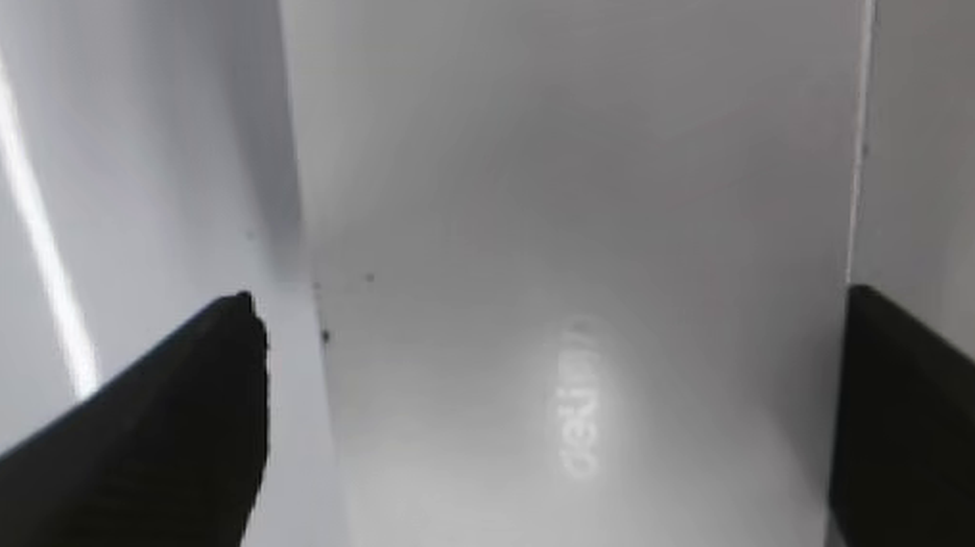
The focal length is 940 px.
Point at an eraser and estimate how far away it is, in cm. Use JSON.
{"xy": [572, 210], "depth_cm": 10.8}
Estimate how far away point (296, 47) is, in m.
0.10
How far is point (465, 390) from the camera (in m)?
0.12
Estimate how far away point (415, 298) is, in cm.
11.3
